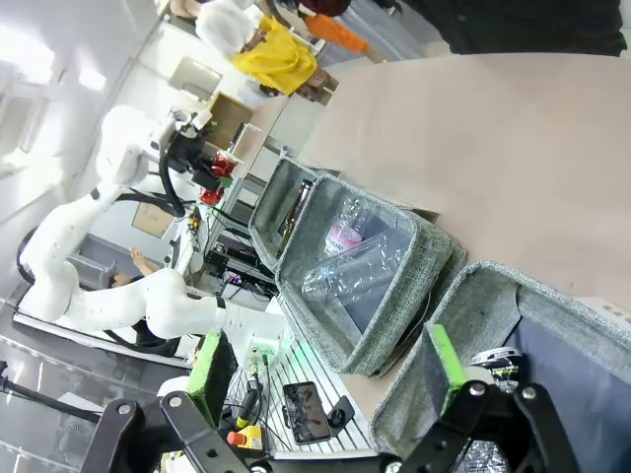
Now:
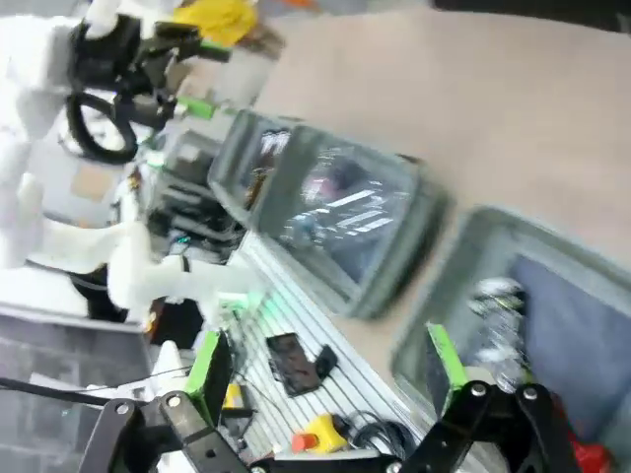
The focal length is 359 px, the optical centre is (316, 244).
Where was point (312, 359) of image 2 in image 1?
[327, 409]
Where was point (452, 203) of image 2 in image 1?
[461, 260]
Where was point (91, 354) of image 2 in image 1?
[138, 383]
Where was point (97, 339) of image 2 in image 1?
[145, 370]
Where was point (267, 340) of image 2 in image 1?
[284, 387]
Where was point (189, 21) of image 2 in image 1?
[248, 66]
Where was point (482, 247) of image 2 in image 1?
[483, 308]
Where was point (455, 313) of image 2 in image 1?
hidden
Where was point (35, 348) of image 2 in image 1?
[83, 371]
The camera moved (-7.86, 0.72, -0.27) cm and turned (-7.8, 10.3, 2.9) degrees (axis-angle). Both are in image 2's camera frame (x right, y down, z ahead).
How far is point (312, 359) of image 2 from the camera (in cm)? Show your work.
Match in image 1: (327, 409)
Lens distortion: too large to triangulate
Estimated depth ≈ 77.3 cm
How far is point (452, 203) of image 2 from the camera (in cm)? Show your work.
Match in image 1: (461, 260)
Lens distortion: too large to triangulate
Estimated depth ≈ 45.8 cm
